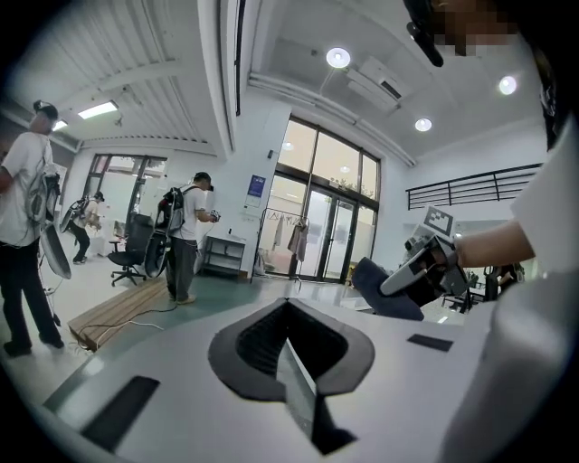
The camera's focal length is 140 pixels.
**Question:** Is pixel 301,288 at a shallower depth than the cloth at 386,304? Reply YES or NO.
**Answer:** NO

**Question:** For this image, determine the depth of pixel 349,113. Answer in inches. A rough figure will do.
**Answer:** 109 in

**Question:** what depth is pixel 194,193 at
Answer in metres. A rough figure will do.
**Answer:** 1.25 m

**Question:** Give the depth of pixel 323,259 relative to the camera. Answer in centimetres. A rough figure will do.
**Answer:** 337 cm

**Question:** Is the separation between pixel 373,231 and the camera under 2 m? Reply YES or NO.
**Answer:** NO

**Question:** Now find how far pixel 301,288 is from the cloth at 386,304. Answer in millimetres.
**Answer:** 2707 mm

